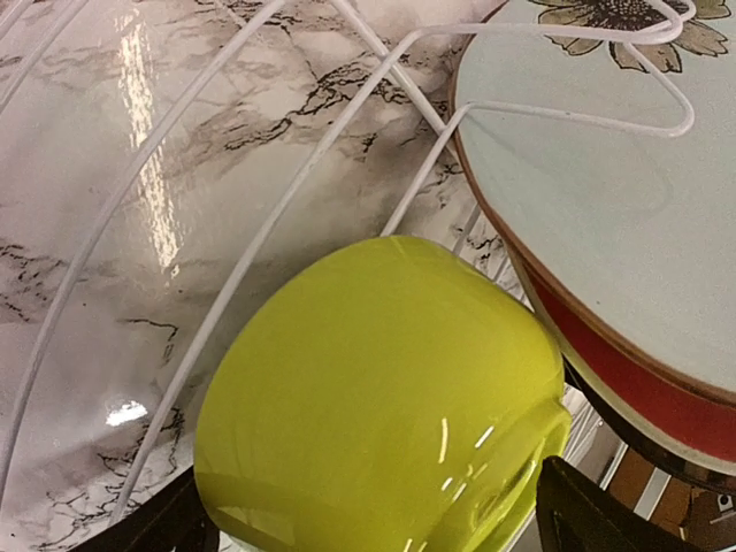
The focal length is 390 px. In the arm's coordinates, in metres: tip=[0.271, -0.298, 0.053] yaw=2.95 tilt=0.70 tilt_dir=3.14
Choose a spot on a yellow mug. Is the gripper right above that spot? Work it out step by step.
Yellow mug: pixel (384, 414)
Going straight down, the gripper lands at: (293, 407)
Error right in the image ≈ -0.007 m, after correcting for the viewing angle (in raw pixels, the point is right of the landing spot)
Error up in the image ≈ 0.034 m
Image right, in the arm's axes = (cos(yaw), sin(yaw)) = (cos(2.95), sin(2.95)) = (-0.982, 0.190)
Image up, in the arm's axes = (-sin(yaw), cos(yaw)) = (-0.190, -0.982)
Move = error right × image right + error up × image up = -0.007 × (-0.982, 0.190) + 0.034 × (-0.190, -0.982) = (0.000, -0.035) m
New position = tip + move = (0.271, -0.298) + (0.000, -0.035) = (0.271, -0.333) m
Distance to move = √(0.000² + (-0.035)²) = 0.035 m
Lined up (within 0.02 m)? 0.035 ≥ 0.02, so no
